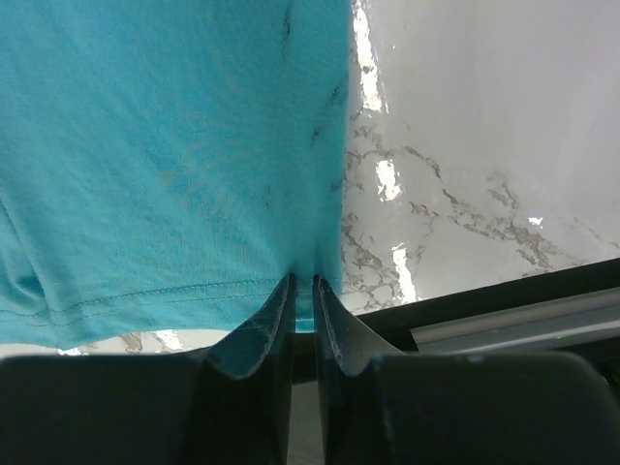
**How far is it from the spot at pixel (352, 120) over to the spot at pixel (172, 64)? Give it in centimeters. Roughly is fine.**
Looks like 6 centimeters.

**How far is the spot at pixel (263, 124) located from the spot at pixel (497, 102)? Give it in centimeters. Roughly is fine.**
I'd say 7 centimeters.

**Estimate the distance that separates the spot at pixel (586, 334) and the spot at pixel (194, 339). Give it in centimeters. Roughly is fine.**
Somewhere around 18 centimeters.

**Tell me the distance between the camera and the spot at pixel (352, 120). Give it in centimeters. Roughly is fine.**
Roughly 12 centimeters.

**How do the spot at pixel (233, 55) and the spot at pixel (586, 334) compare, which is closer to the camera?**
It looks like the spot at pixel (233, 55) is nearer.

